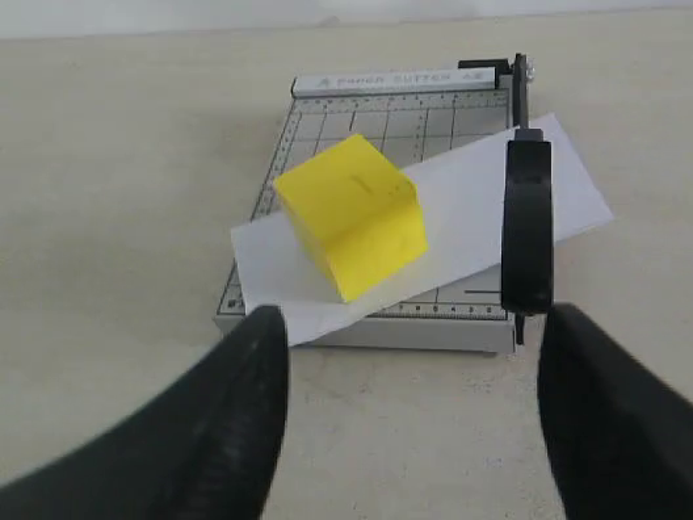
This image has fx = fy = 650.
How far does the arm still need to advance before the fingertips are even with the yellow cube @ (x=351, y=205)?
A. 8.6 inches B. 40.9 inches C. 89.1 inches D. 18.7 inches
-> A
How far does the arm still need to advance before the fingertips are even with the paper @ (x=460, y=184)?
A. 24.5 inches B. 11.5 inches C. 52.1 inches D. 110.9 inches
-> B
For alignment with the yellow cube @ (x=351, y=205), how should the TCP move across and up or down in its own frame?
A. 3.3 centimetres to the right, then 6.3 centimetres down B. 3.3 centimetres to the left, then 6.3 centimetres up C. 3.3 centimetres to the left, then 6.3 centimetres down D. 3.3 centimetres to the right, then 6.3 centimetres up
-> C
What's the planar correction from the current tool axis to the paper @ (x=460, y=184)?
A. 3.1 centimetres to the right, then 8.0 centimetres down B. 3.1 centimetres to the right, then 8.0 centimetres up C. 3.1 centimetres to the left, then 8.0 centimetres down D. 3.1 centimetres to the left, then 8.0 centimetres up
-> A
